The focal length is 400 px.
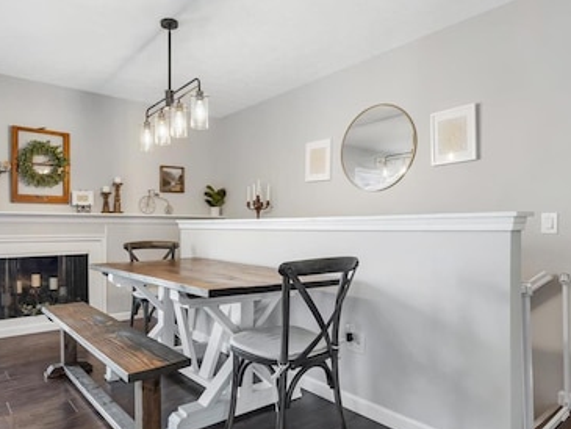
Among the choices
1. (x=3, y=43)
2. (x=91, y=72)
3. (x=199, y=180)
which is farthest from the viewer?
(x=199, y=180)

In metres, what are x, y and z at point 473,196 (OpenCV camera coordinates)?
(1.22, -0.11, 2.85)

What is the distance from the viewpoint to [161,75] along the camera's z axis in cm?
379

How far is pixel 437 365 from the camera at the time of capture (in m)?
1.94

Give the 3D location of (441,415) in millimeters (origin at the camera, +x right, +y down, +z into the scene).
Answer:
(707, 932, 1922)

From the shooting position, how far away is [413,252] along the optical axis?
2.03 m

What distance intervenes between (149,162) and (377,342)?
11.1 ft

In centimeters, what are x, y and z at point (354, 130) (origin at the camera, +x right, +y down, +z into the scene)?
(58, -73, 370)

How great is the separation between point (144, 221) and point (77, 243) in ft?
2.50

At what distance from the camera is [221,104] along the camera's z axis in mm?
4738

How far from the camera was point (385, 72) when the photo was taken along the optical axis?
11.3 ft

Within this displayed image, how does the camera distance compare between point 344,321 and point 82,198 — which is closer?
point 344,321

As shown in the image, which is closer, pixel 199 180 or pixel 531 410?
pixel 531 410

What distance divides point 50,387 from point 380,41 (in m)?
3.41

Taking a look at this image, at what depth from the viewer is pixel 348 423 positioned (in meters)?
2.12

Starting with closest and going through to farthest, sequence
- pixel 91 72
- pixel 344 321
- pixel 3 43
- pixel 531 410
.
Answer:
pixel 531 410 < pixel 344 321 < pixel 3 43 < pixel 91 72

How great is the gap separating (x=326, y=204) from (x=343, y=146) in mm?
563

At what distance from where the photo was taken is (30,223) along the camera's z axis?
11.9 ft

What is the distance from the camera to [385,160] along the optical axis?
340 cm

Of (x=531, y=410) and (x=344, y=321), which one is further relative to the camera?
(x=344, y=321)

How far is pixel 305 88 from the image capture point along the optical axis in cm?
422

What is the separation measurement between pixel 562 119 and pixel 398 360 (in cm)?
163

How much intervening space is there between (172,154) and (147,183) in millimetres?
508
